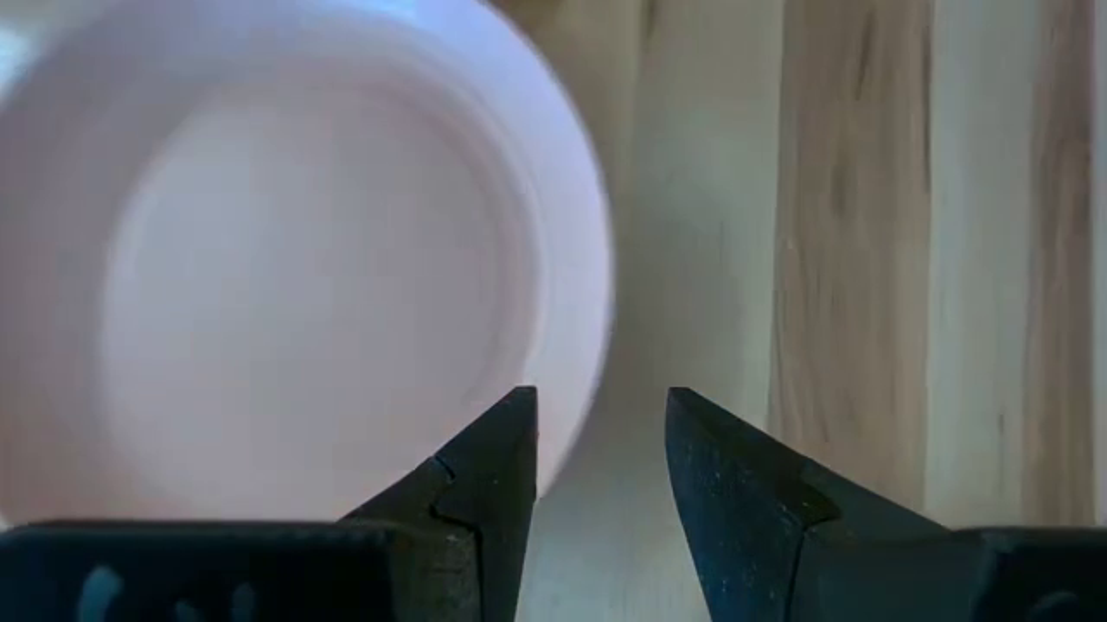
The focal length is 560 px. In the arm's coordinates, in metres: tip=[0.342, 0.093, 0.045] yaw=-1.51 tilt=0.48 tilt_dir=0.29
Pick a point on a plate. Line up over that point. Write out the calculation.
Plate: at (305, 232)
Going straight down, the gripper lands at: (615, 403)
Error right in the image ~ -0.097 m
Error up in the image ~ 0.053 m
Image right, in the arm's axes = (cos(yaw), sin(yaw)) = (cos(-1.51), sin(-1.51)) = (0.061, -0.998)
Image up, in the arm's axes = (-sin(yaw), cos(yaw)) = (0.998, 0.061)
Move = error right * image right + error up * image up = -0.097 * (0.061, -0.998) + 0.053 * (0.998, 0.061) = (0.047, 0.100) m
Goal = tip + move = (0.342, 0.093) + (0.047, 0.100) = (0.389, 0.193) m
Length of the move = sqrt(0.047**2 + 0.100**2) = 0.110 m
Lined up to begin with (within 0.02 m)? 0.110 >= 0.02, so no
